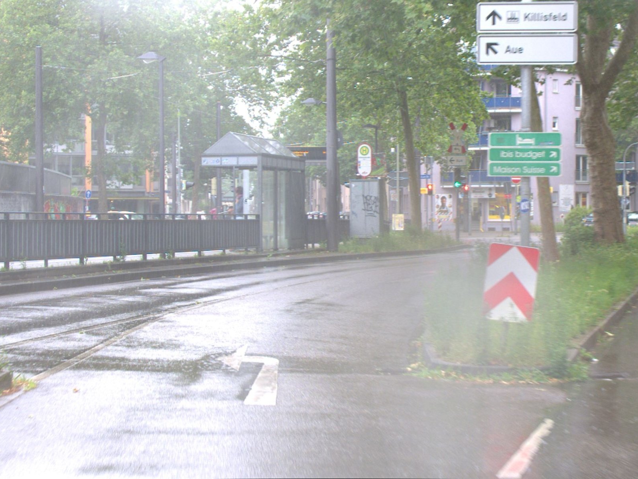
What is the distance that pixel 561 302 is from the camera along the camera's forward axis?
44.2ft

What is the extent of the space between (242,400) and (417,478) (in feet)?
9.66

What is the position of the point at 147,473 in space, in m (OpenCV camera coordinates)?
(-1.01, 1.37, 8.05)

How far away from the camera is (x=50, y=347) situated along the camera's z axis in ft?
49.6

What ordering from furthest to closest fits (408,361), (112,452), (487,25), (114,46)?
(114,46) > (487,25) > (408,361) > (112,452)

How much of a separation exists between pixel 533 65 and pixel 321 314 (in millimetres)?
6642

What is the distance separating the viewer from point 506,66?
18.8 meters

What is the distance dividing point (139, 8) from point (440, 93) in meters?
48.9

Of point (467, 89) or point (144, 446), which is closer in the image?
point (144, 446)

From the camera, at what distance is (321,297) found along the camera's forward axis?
1366 cm

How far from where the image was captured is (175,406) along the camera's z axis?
10.8m

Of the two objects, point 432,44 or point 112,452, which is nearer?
point 112,452

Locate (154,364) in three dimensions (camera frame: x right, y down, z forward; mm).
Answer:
(-1631, 1228, 13568)

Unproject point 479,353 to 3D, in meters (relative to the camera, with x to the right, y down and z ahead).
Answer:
(1.62, 1.13, 13.74)

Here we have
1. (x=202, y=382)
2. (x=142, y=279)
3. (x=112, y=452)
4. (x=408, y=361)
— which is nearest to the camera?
(x=112, y=452)

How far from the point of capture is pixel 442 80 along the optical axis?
18902 millimetres

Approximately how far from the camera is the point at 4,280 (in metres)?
22.7

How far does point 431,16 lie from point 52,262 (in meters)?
11.4

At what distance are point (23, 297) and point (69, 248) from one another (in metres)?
3.62

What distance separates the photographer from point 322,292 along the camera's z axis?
13638 millimetres

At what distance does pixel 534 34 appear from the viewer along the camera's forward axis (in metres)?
18.7

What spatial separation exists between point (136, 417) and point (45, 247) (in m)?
15.0
